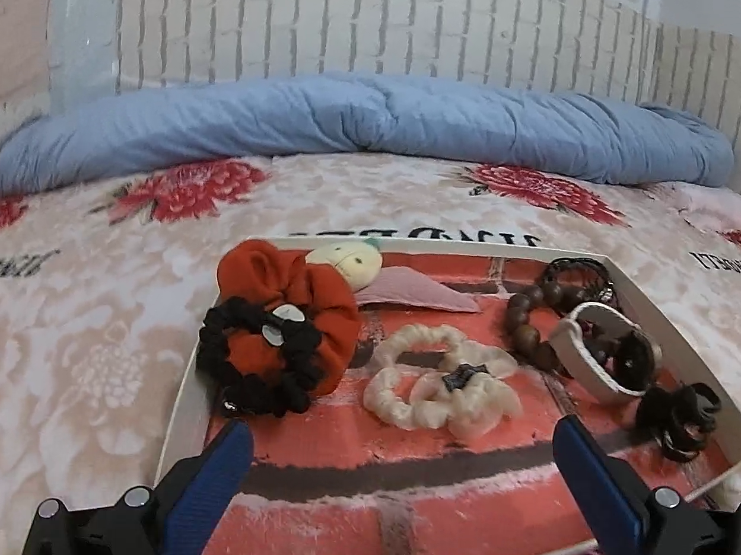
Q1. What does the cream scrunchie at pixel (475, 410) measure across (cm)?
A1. 7.1 cm

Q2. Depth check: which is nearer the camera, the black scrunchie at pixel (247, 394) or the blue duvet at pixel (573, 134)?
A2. the black scrunchie

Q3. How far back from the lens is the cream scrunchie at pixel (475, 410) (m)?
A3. 0.166 m

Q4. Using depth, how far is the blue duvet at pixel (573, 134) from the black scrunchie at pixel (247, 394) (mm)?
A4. 782 mm

